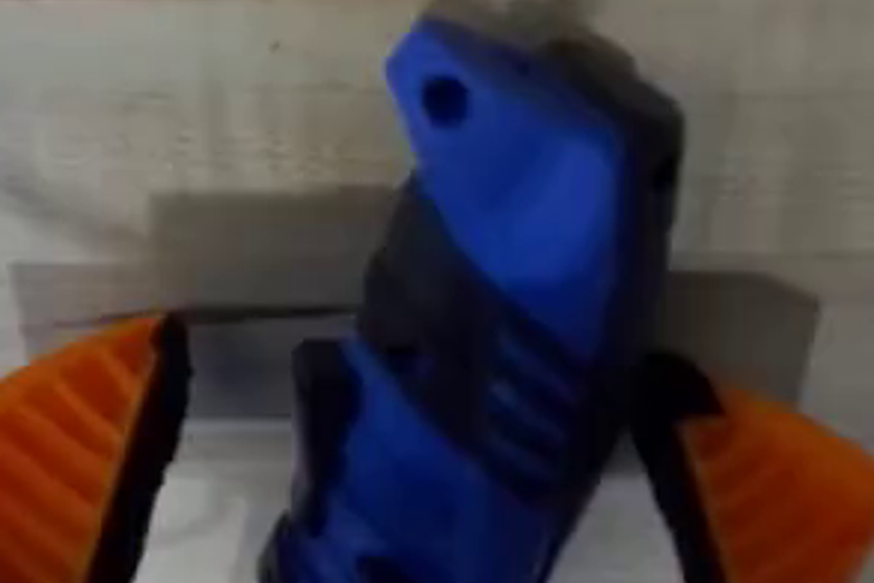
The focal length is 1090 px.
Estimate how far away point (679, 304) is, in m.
0.194
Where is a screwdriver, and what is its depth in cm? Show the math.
Position in the image: (477, 394)
Edges: (292, 358), (607, 458)
Size in the image = √((607 - 292)² + (458 - 358)²) = 330 px
True size ≈ 5.4 cm
Distance = focal length × true size / size in the image = 1090 × 5.4 / 330 = 17.8 cm
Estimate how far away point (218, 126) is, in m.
0.179
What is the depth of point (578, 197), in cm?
14.6
